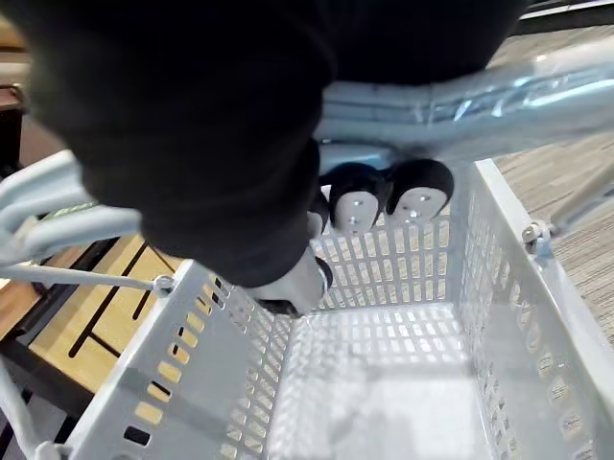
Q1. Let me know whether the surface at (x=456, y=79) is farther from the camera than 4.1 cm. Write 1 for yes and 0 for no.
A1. 1

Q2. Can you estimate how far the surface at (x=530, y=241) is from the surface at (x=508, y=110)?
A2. Roughly 9.6 cm in a straight line.

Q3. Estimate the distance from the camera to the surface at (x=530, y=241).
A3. About 13.8 cm.

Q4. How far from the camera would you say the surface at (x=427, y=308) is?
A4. I'd say 37.0 cm.

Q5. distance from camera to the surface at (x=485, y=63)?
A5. I'd estimate 6.7 cm.

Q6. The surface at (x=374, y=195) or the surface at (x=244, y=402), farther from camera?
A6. The farther one is the surface at (x=244, y=402).

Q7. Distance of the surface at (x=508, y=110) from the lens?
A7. It's about 7.0 cm away.

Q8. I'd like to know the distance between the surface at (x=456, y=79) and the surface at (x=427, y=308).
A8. Approximately 34.9 cm.

